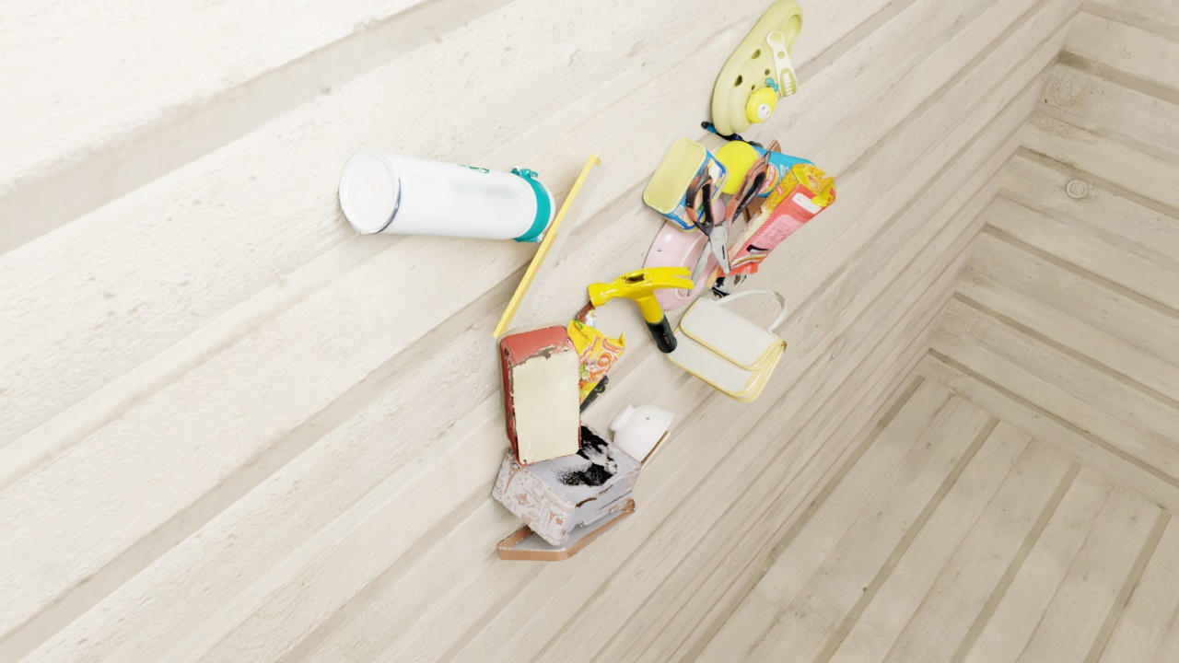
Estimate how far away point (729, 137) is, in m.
1.146
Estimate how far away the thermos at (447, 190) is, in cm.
75.3
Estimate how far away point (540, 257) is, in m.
0.891
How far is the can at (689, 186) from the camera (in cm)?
107.3
